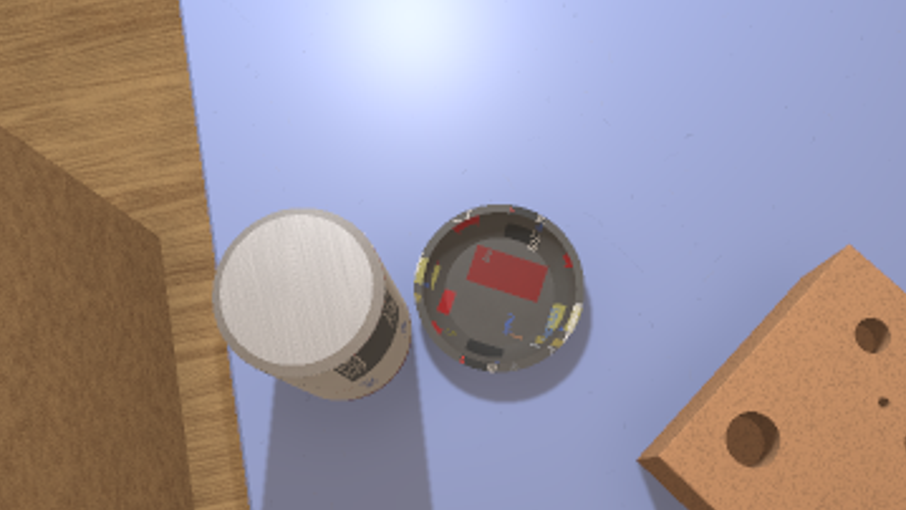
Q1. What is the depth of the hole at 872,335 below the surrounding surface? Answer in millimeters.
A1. 20 mm

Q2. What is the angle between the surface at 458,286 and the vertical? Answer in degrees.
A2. 88 degrees

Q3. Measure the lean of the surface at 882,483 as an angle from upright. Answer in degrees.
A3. 90 degrees

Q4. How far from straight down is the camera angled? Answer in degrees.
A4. 13 degrees

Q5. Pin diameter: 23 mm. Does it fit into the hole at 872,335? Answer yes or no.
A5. No

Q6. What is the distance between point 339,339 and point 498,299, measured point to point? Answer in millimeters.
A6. 138 mm

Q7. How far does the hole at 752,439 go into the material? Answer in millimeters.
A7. 28 mm

